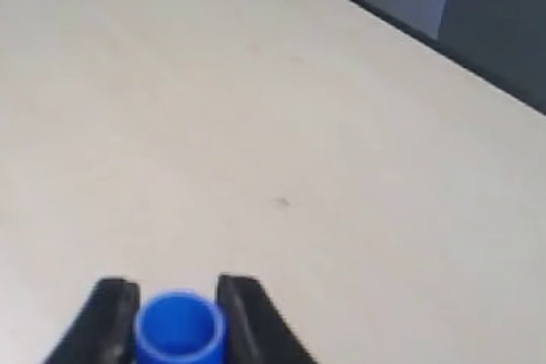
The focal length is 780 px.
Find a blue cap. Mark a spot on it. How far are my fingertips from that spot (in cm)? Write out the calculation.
Where the fingertips would meet: at (178, 334), depth ≈ 12.0 cm
Blue cap: at (178, 328), depth ≈ 10.3 cm
Ahead = object depth - fingertip depth = 10.3 - 12.0 = -1.7 cm
Right of the fingertips ≈ 0.0 cm
Down from the fingertips ≈ -0.5 cm
Total distance = sqrt(ahead^2 + right^2 + down^2) = sqrt((-1.7)^2 + 0.0^2 + (-0.5)^2) = 1.8 cm
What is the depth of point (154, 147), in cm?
46.7
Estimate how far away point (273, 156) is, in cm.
46.1
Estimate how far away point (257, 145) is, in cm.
47.1
